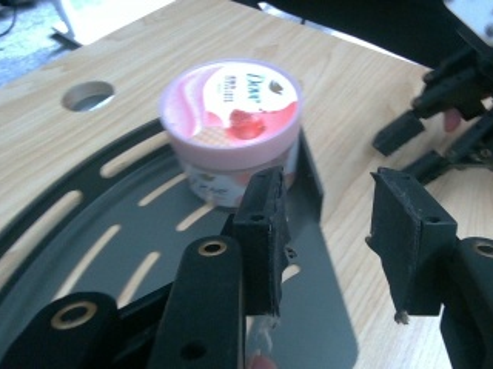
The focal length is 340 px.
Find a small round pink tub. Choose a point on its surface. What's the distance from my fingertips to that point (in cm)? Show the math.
Where the fingertips would meet: at (327, 206), depth ≈ 11.4 cm
Small round pink tub: at (231, 102), depth ≈ 22.5 cm
Forward = object depth − fingertip depth = 22.5 − 11.4 = 11.1 cm
Right of the fingertips ≈ -5.5 cm
Down from the fingertips ≈ -6.3 cm
Straight-line distance = √(forward² + right² + down²) = √(11.1² + (-5.5)² + (-6.3)²) = 13.9 cm
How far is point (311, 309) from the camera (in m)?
0.212
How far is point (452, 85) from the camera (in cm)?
24.5
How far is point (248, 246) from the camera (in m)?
0.077
